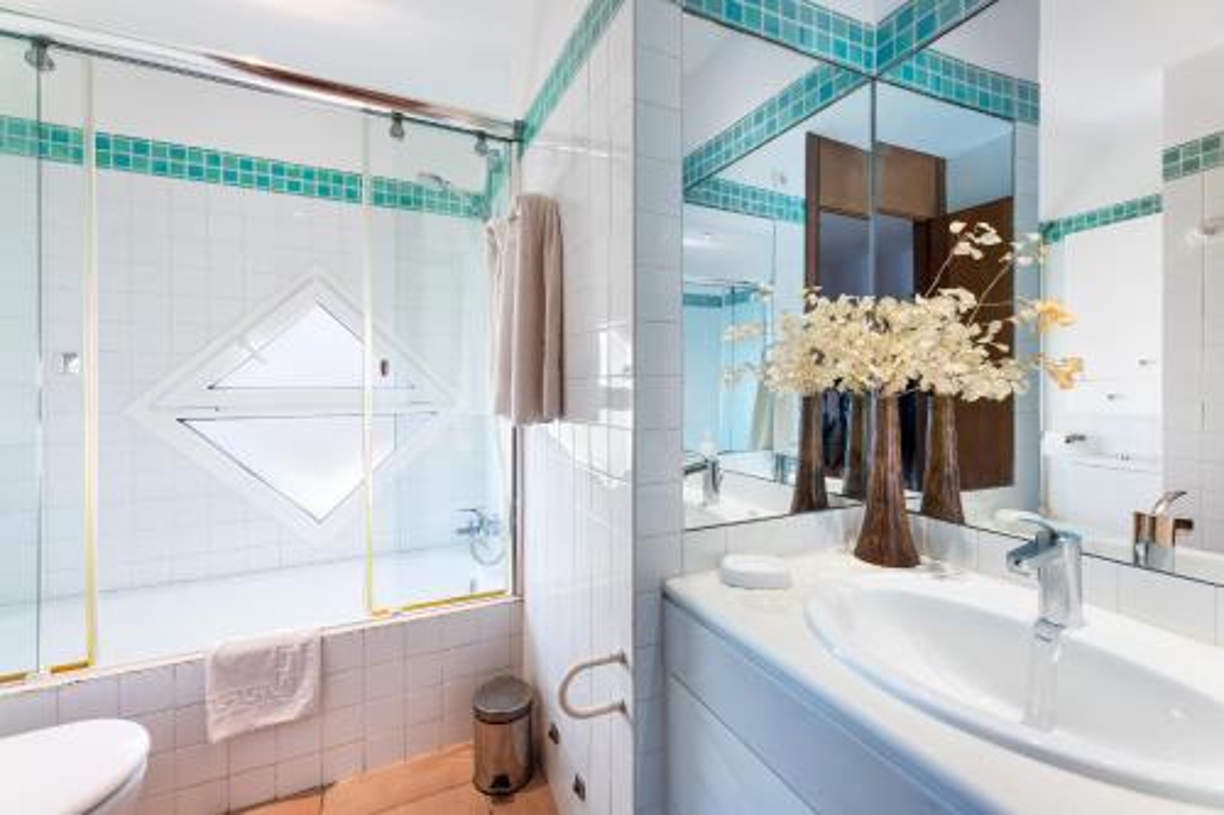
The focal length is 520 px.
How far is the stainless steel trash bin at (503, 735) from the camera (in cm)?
164.6
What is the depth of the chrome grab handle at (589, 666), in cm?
114.6
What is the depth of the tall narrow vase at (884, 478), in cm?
117.6
